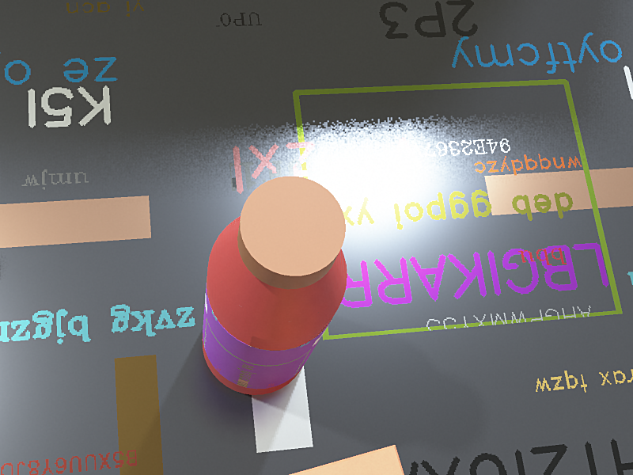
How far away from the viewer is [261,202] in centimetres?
25.5

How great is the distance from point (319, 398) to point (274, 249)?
150 millimetres

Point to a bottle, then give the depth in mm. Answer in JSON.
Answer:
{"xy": [274, 285], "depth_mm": 260}

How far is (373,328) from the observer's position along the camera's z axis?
0.40 meters

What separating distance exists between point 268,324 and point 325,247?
4.1 cm

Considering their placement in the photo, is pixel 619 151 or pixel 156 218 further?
pixel 619 151

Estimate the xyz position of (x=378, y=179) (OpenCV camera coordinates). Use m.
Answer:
(0.029, -0.027, 0.424)

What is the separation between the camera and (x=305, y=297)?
0.27m

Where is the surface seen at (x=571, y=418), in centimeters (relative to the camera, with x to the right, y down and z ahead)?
(11.2, 8.0, 39.8)

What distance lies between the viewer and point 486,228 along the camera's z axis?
0.42m

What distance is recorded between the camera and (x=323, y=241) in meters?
0.25

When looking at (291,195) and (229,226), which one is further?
(229,226)

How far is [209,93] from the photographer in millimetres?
427

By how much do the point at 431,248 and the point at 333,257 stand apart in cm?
17.0

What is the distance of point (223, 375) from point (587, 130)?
220mm

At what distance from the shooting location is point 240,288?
275 mm

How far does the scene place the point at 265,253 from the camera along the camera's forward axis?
0.822 ft

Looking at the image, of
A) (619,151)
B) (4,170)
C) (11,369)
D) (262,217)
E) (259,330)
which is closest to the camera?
(262,217)
